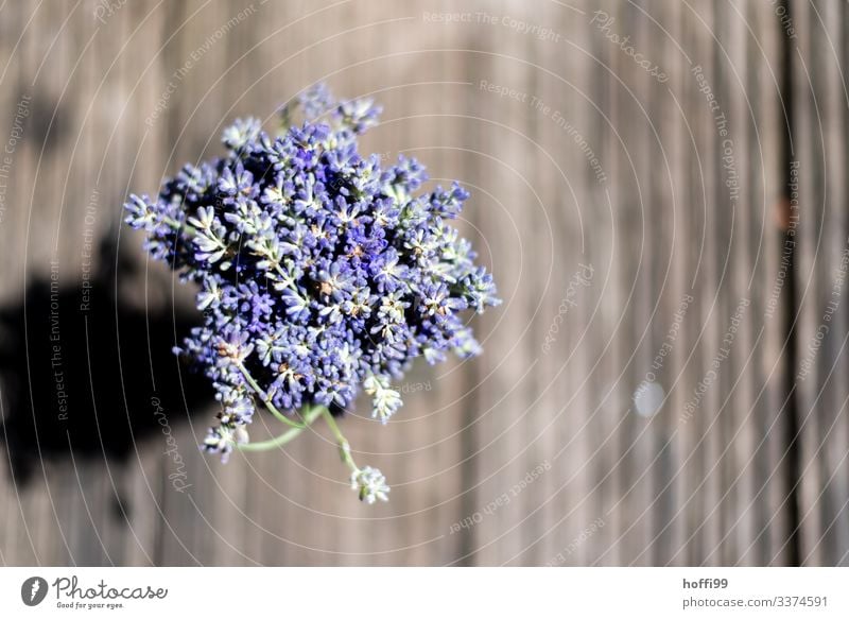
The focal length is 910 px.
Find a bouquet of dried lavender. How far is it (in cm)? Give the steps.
Position in the image: (313, 274)
Edge pixels: (256, 121), (386, 491)
Size in pixels = sqrt((386 - 256)^2 + (491 - 121)^2) = 392 px
True size: about 9.8 cm
Depth = focal length * true size / size in pixels = 910 * 9.8 / 392 = 22.8 cm
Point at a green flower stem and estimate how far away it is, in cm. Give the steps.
Position in the image: (288, 433)
Edge pixels: (242, 450), (326, 409)
Size in pixels = sqrt((326 - 242)^2 + (450 - 409)^2) = 93 px
True size: about 2.8 cm
Depth = focal length * true size / size in pixels = 910 * 2.8 / 93 = 27.4 cm
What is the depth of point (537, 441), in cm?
34.0
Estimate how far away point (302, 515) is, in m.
0.332
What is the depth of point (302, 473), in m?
0.332
